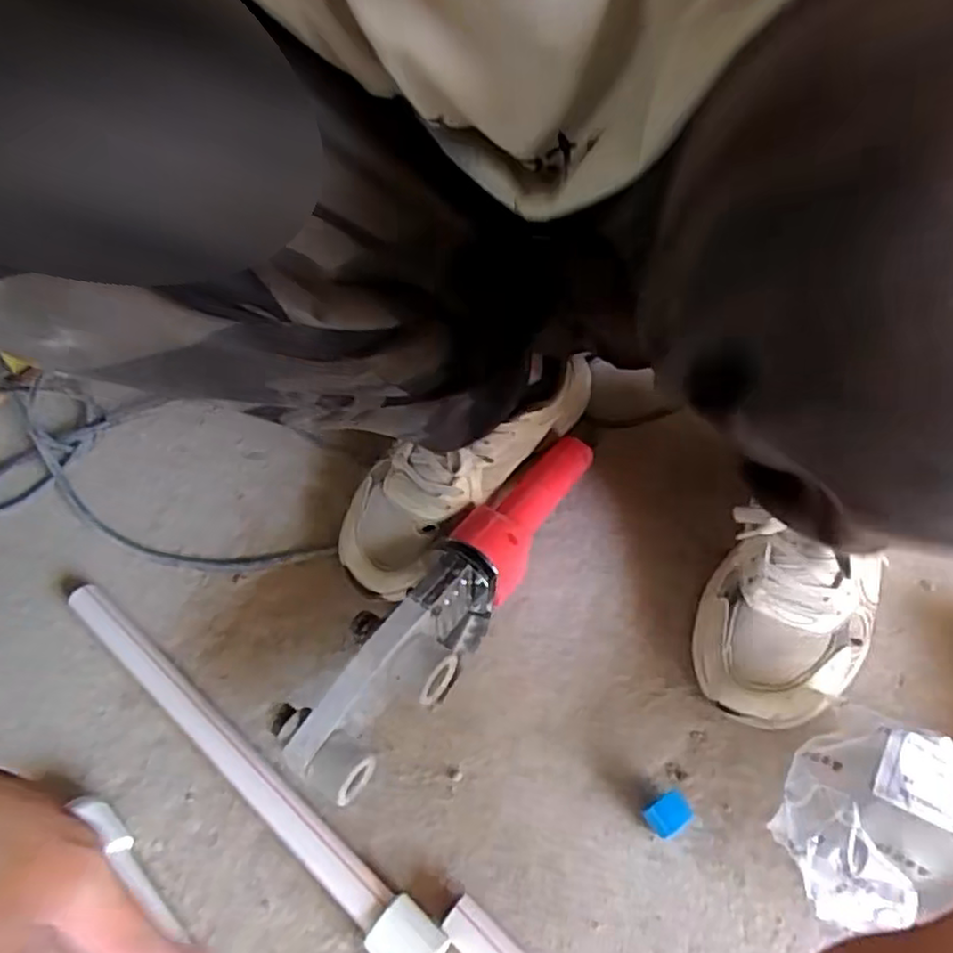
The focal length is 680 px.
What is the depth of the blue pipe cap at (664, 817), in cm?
45.1
